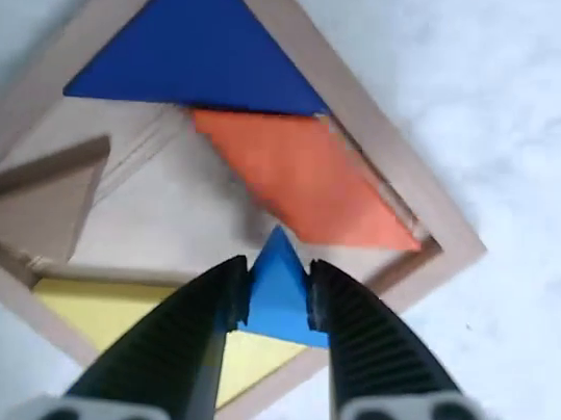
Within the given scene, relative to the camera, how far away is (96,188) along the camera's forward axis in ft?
0.459

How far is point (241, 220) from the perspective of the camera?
14.6cm

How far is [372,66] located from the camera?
12.5 cm

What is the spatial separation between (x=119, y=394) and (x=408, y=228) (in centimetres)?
9.7

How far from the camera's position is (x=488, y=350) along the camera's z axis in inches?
6.63

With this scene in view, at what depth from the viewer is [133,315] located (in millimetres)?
154

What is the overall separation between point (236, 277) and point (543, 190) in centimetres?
9.7

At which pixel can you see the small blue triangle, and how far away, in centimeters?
[281,303], 12.7 centimeters

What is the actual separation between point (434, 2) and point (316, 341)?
0.320ft

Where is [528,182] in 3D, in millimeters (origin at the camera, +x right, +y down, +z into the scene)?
(75, -8, 142)

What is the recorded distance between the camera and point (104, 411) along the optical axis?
3.04 inches

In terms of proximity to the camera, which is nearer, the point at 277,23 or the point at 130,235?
the point at 277,23

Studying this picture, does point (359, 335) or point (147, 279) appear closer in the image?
point (359, 335)

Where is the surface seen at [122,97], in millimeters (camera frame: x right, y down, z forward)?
(-42, -30, 126)

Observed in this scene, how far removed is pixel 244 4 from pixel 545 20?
0.079m

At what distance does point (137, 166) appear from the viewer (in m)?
0.138

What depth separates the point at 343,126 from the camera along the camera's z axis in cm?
13.2

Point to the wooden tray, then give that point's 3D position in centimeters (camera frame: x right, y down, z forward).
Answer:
(416, 222), at (4.3, 0.4, 14.7)

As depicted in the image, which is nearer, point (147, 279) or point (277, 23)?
point (277, 23)
